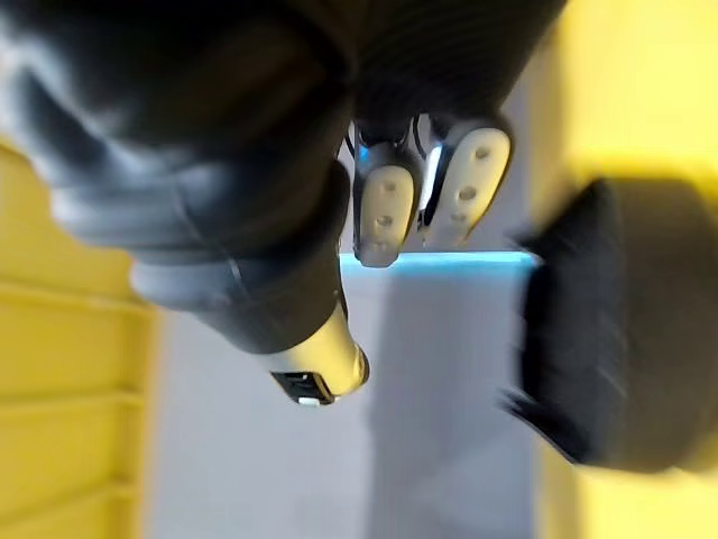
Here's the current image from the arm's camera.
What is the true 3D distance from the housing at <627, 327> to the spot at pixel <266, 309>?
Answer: 11 centimeters
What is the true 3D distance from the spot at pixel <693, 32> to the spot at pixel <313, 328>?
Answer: 22 centimeters
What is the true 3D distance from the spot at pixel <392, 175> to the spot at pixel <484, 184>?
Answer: 3 centimeters
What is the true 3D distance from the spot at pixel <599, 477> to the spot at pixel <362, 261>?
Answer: 17 centimeters
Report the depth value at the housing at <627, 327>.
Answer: 11 centimeters
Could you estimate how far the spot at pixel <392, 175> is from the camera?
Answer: 11 centimeters
